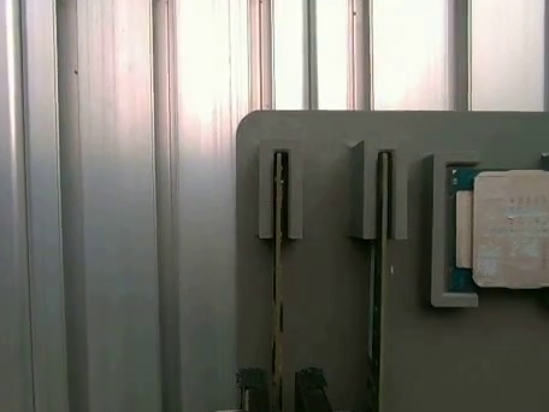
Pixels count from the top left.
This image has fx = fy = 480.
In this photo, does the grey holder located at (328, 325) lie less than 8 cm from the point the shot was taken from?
no
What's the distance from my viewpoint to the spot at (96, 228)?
19.2 cm
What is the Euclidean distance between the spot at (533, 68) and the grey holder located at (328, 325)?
13.4 cm
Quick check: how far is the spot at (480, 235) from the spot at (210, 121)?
11.3 cm
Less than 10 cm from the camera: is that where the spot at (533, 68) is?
no
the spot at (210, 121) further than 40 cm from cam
no
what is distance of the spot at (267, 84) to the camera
19.8 cm
